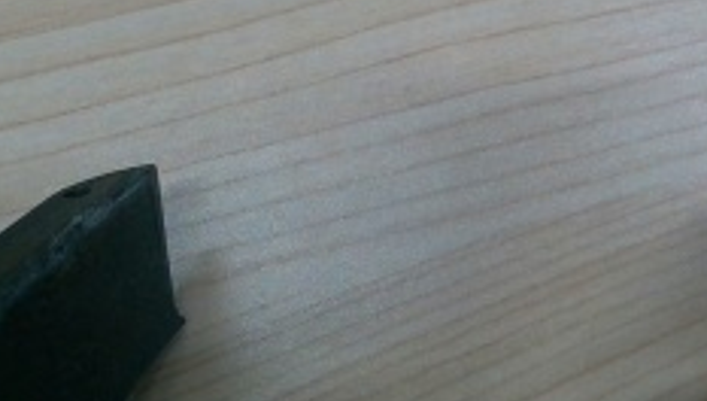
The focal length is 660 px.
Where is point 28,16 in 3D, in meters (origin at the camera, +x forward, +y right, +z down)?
(0.124, -0.058, -0.033)

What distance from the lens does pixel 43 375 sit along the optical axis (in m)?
0.067

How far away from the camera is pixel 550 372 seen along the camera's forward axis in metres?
0.092

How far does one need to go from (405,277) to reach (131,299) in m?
0.039

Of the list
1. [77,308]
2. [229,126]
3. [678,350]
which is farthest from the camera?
[229,126]

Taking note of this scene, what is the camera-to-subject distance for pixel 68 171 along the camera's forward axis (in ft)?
0.364

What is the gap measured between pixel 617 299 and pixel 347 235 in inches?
1.65

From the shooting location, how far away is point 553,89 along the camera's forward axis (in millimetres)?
110

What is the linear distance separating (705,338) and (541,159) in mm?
36

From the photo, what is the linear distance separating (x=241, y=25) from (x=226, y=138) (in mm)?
23

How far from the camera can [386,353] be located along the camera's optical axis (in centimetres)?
9.5

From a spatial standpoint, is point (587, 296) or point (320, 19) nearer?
point (587, 296)

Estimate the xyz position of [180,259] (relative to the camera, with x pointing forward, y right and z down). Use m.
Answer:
(0.104, -0.026, 0.009)

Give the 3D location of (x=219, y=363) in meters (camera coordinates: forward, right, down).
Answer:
(0.097, -0.019, 0.023)

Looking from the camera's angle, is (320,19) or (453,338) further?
(320,19)

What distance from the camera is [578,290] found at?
96 mm

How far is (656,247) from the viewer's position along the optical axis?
0.098 meters

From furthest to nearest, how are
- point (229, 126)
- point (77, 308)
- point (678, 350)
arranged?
point (229, 126) → point (678, 350) → point (77, 308)

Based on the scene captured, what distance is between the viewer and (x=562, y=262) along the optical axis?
0.322 ft

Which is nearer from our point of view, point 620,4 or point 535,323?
point 535,323

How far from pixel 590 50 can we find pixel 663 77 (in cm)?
1.3

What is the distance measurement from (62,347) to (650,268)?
0.079 metres

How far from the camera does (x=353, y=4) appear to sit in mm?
120
